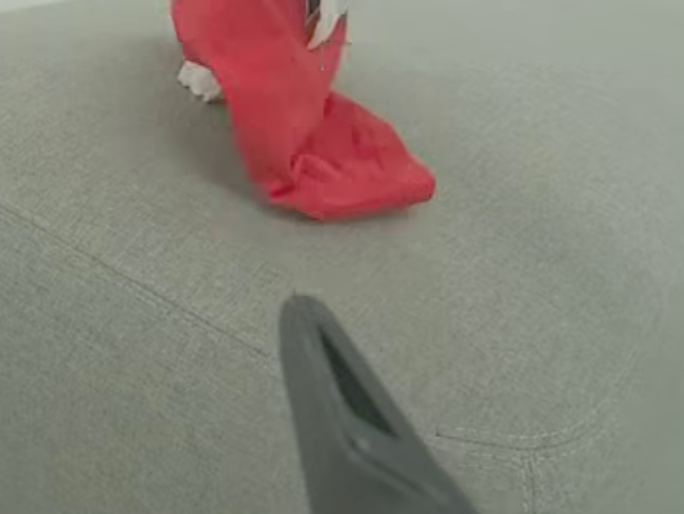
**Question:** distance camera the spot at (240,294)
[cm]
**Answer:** about 41.1 centimeters

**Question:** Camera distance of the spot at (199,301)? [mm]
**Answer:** about 406 millimeters

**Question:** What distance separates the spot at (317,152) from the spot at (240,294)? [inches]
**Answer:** about 4.5 inches

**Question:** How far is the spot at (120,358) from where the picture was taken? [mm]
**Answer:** about 392 millimeters

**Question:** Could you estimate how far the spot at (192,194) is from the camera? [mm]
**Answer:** about 467 millimeters

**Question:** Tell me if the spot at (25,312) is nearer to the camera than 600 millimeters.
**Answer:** yes

